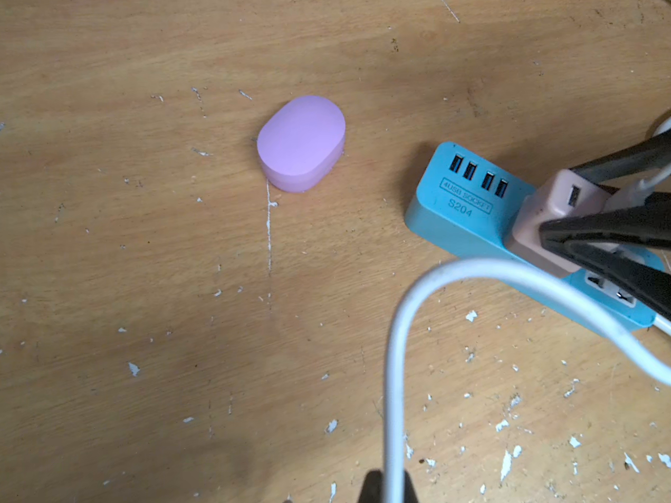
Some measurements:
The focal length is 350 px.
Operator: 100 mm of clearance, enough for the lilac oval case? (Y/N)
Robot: Y
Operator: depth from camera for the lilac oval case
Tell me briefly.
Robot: I'd estimate 210 mm.
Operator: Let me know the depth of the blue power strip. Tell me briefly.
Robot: 206 mm, roughly.
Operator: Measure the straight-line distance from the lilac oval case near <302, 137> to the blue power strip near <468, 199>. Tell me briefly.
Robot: I'd say 103 mm.
